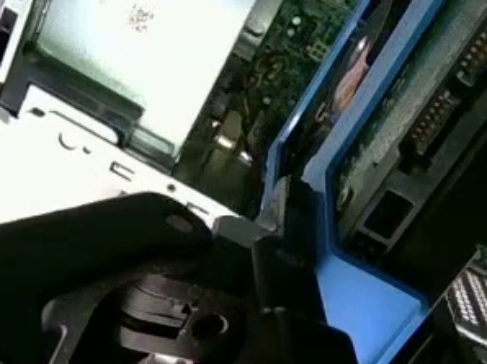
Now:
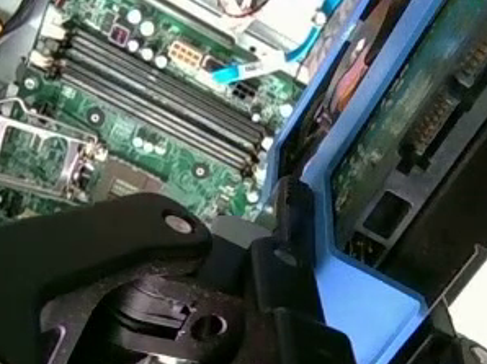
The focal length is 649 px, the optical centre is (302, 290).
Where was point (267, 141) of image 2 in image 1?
out of view
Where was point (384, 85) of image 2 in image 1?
moved
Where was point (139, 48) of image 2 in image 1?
out of view
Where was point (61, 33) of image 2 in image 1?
out of view
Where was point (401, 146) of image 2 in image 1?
moved
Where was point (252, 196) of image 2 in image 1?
out of view
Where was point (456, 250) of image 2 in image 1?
moved
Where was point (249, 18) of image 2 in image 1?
out of view
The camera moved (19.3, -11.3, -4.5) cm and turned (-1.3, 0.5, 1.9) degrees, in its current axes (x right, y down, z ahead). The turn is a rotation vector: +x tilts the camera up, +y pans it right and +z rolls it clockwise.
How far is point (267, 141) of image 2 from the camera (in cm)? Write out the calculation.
Match in image 1: out of view, so can't triangulate
Depth ~ 41.5 cm
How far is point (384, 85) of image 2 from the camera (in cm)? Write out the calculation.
Match in image 1: it moved, so can't triangulate
Depth ~ 14.7 cm
